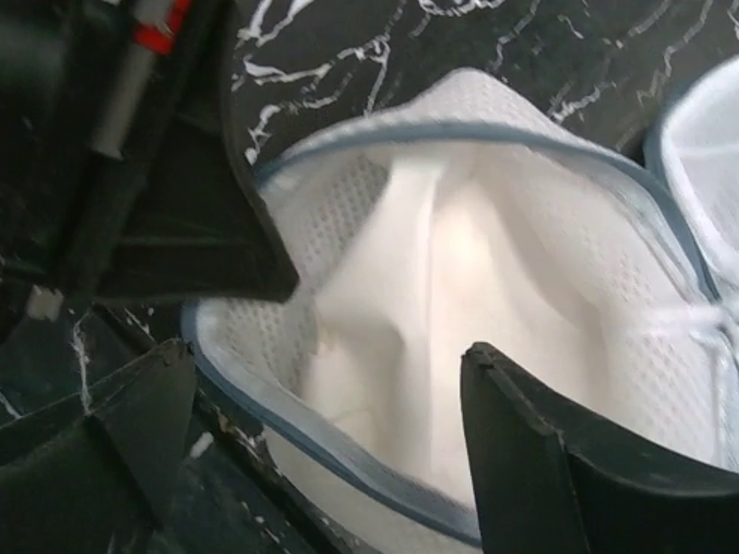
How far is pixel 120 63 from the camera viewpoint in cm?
13.8

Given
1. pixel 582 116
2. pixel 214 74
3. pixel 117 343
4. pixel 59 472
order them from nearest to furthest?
pixel 59 472
pixel 214 74
pixel 582 116
pixel 117 343

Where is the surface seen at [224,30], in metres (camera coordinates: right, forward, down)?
(-0.035, 0.155, -0.059)

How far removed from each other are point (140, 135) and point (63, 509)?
0.096 metres

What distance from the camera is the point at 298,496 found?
0.928 feet

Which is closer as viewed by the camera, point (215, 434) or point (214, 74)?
point (214, 74)

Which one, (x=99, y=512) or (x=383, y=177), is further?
(x=383, y=177)

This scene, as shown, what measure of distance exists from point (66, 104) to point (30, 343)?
219 millimetres

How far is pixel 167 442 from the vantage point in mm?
126

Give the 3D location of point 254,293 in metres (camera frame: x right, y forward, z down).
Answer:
(-0.038, 0.215, 0.005)

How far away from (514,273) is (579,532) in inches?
6.33

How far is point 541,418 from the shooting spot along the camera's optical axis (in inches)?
3.71

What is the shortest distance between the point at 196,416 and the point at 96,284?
13.6cm

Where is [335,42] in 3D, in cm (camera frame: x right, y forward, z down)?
(-1.6, 30.9, -11.1)

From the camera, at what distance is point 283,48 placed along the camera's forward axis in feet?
1.028

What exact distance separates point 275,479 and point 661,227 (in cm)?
18.7

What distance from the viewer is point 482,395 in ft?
0.399

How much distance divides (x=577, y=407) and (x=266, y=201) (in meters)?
0.142

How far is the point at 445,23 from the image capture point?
11.81 inches

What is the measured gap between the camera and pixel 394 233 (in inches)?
7.90

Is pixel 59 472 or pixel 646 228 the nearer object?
pixel 59 472

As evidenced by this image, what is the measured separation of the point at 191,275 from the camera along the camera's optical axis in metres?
0.202

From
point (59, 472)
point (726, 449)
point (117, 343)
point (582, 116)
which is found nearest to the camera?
point (59, 472)
